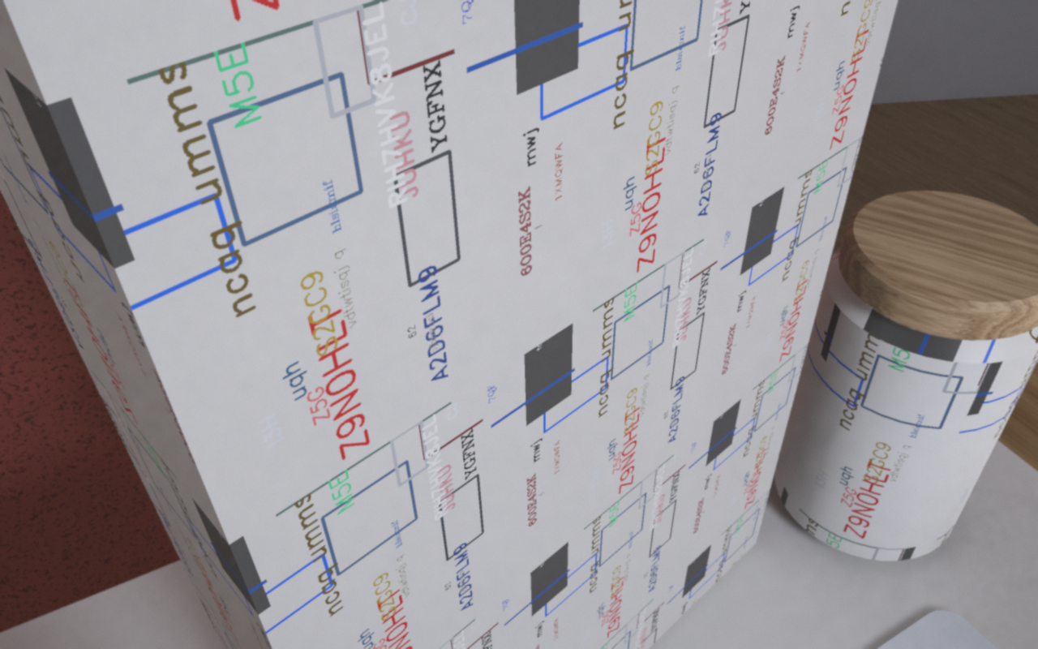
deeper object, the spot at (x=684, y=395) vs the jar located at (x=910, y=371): the jar located at (x=910, y=371)
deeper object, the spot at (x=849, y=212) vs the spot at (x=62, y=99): the spot at (x=849, y=212)
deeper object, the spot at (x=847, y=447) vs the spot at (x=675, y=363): the spot at (x=847, y=447)
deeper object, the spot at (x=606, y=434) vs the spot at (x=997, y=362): the spot at (x=997, y=362)
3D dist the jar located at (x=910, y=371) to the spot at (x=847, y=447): 1.7 in
